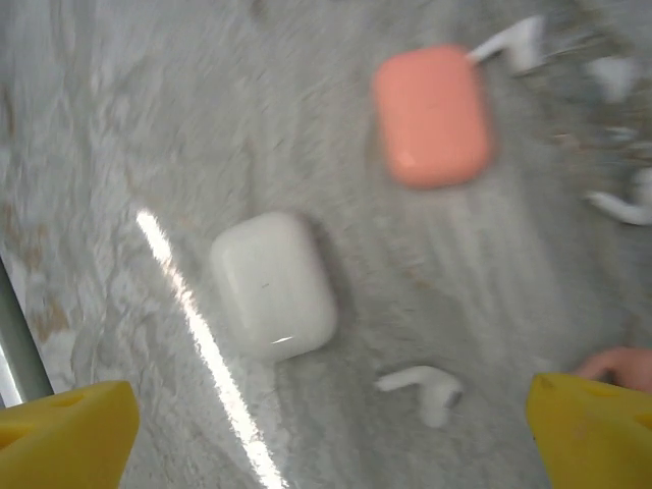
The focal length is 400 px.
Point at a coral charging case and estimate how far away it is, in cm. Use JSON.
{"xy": [426, 89], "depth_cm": 16.2}
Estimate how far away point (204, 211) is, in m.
0.184
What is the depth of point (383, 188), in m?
0.178
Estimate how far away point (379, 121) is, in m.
0.170
